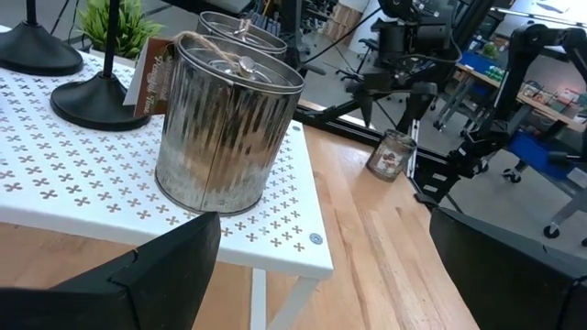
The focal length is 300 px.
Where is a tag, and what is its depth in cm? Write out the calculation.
Pixel: (149, 88)
Opposite edges: (143, 116), (155, 39)
Size in the image = √((155 − 143)² + (116 − 39)²) = 78 px
Real size ≈ 4.8 cm
Distance = focal length × real size / size in the image = 300 × 4.8 / 78 = 18.5 cm
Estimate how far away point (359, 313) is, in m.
0.34
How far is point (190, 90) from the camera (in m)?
0.15
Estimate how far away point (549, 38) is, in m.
0.59
